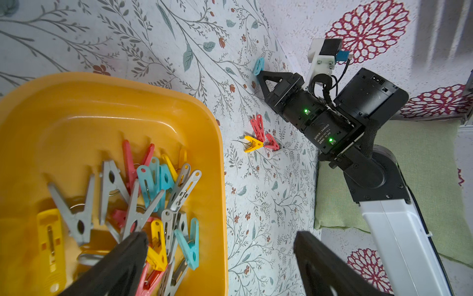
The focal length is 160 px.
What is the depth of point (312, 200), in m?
0.61
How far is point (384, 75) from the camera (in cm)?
51.0
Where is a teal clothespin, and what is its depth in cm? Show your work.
Pixel: (189, 247)
Endpoints: (178, 244), (198, 243)
Size in pixels = √((198 - 178)² + (244 - 243)²) = 20 px
Physical size ≈ 2.5 cm
Depth = focal length × physical size / size in pixels = 160 × 2.5 / 20 = 20.0 cm
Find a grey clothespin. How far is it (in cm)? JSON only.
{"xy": [77, 221], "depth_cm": 13.9}
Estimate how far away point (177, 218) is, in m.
0.21
